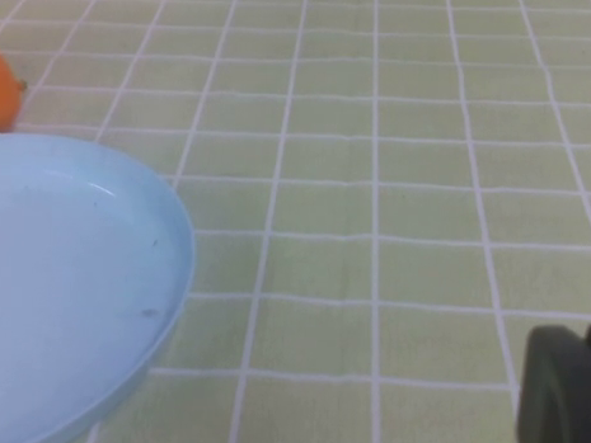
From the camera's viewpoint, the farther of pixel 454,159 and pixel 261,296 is pixel 454,159.
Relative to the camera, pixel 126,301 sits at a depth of 12 inches.
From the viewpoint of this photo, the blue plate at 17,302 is 12 inches away.
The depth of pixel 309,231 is 14 inches.
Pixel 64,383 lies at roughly 11 inches from the camera.
